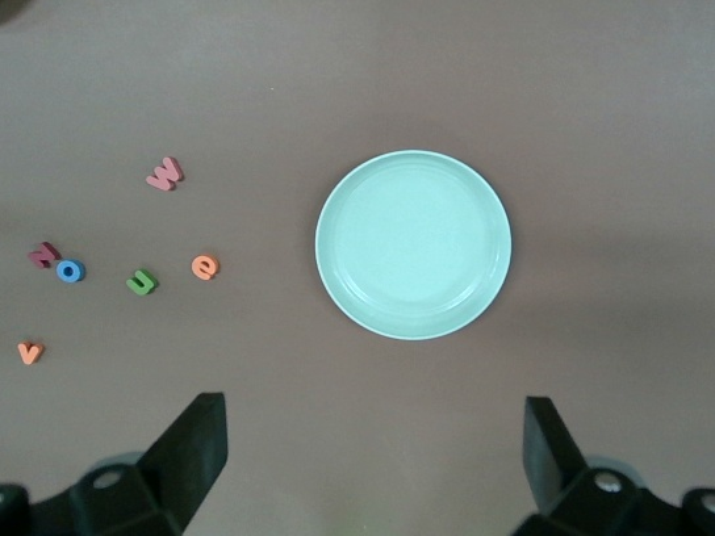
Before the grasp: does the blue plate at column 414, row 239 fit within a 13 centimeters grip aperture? No
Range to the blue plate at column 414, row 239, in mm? 533
